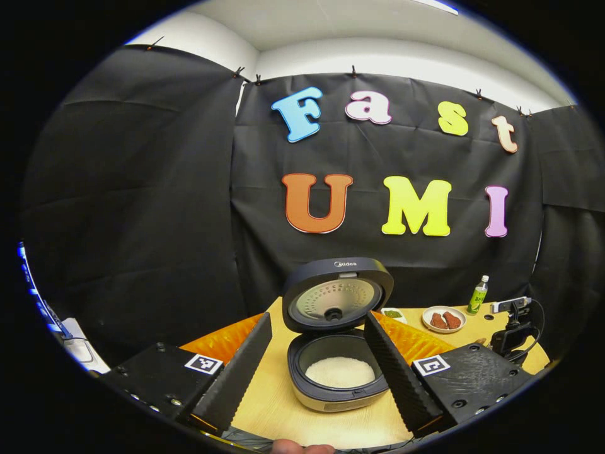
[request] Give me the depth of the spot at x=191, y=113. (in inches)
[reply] Approximately 25 in.
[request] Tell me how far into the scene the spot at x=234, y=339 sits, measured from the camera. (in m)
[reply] 0.10 m, roughly.
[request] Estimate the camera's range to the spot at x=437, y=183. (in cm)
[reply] Maybe 75 cm.
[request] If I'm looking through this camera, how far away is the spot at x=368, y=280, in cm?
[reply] The depth is 34 cm.
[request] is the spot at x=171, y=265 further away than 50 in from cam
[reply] no
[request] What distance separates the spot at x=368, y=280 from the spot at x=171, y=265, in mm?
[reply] It comes to 731 mm.
